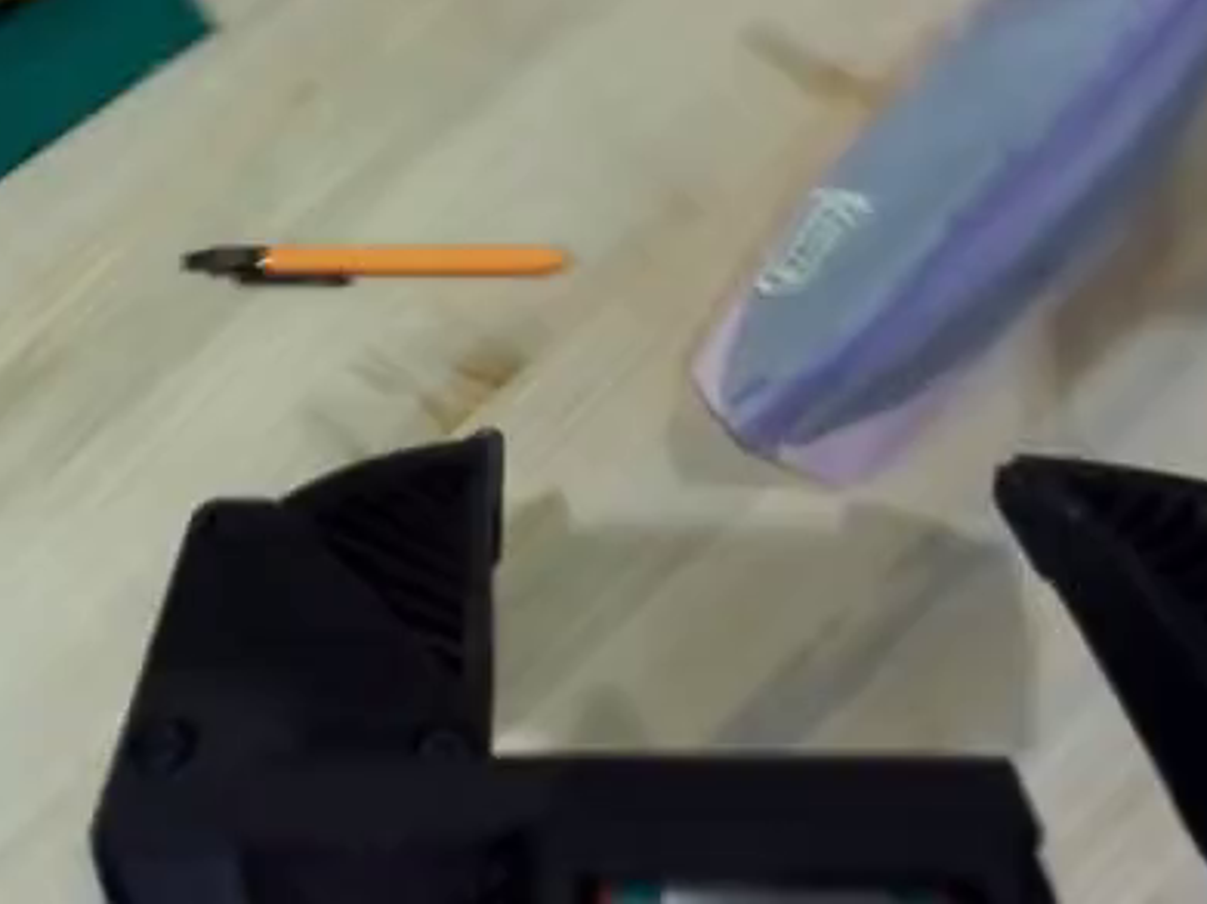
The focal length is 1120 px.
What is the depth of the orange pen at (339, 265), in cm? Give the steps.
Real size: about 14.4 cm
Edge pixels: (186, 267), (566, 263)
Size in the image = sqrt((566 - 186)^2 + (267 - 263)^2) = 380 px
Depth = focal length * real size / size in the image = 1120 * 14.4 / 380 = 42.4 cm
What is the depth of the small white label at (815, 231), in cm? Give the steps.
Real size: about 4.1 cm
Edge pixels: (758, 292), (854, 191)
Size in the image = sqrt((854 - 758)^2 + (292 - 191)^2) = 139 px
Depth = focal length * real size / size in the image = 1120 * 4.1 / 139 = 33.0 cm
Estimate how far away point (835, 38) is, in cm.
41.6
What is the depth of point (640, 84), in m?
0.421
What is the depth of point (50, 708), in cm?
40.4
